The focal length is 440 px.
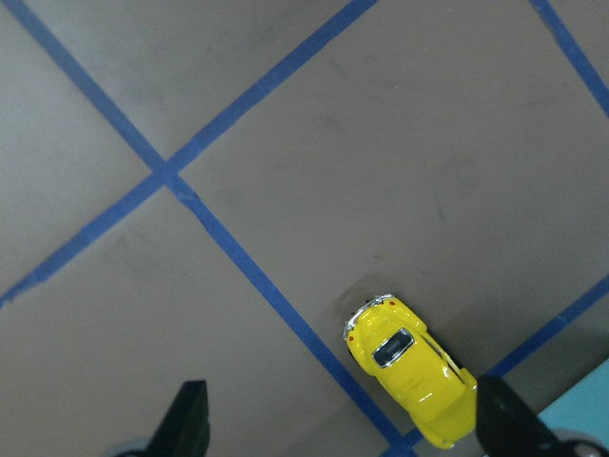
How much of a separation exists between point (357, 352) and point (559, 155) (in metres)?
0.178

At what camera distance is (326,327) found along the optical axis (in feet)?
0.944

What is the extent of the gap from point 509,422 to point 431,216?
0.171m

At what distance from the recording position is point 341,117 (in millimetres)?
269

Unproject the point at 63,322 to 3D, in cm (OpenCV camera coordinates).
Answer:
(-15.6, 6.1, 27.8)

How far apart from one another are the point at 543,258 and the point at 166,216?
0.244m

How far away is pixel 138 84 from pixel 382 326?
20.5 cm

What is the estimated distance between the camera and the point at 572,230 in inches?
11.27

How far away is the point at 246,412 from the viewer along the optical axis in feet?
0.958

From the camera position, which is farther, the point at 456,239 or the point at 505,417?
the point at 456,239

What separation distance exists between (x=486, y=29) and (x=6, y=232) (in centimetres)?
31.9

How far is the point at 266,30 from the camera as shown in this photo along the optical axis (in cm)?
26.1

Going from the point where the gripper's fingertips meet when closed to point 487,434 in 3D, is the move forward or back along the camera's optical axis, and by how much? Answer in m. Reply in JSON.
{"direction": "back", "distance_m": 0.023}

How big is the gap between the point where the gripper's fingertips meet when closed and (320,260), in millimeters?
127

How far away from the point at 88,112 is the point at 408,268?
219 millimetres

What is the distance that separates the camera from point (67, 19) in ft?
0.833

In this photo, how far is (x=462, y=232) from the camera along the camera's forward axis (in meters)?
0.283

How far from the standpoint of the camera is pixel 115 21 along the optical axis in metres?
0.256

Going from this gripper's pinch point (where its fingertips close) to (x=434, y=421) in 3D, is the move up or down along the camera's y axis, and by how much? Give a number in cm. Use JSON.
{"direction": "down", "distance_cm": 5.7}

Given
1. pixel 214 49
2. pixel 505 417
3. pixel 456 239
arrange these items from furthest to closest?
pixel 456 239 > pixel 214 49 > pixel 505 417

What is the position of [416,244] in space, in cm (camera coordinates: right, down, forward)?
(6.8, 1.2, 28.3)

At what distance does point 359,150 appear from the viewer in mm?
272

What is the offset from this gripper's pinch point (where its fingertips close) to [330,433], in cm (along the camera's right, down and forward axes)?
(0.3, 8.1, 13.8)

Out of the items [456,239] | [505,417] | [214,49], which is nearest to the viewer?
[505,417]

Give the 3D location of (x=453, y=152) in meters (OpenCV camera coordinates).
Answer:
(0.090, -0.046, 0.276)

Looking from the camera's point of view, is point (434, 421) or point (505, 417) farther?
point (434, 421)
